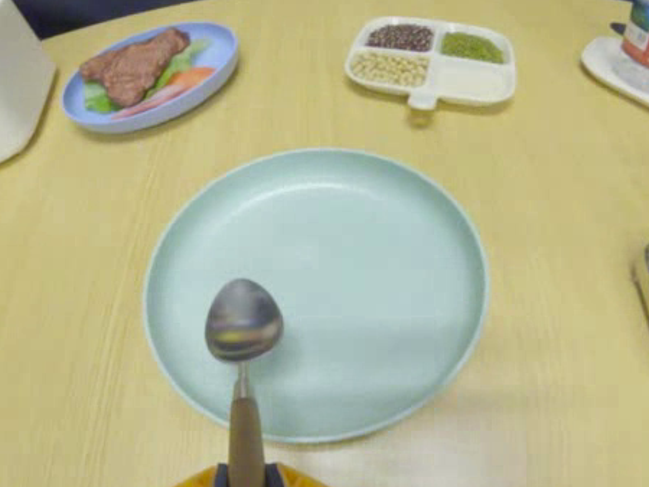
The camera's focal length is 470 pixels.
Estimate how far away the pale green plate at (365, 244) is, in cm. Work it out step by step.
Real size ≈ 20.4 cm
Edge pixels: (144, 296), (488, 296)
Size in the image = 488 − 144 = 344 px
Distance from the camera = focal length × real size ÷ size in the image = 470 × 20.4 ÷ 344 = 27.9 cm
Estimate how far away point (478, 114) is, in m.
0.346
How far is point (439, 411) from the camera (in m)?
0.223
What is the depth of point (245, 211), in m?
0.321
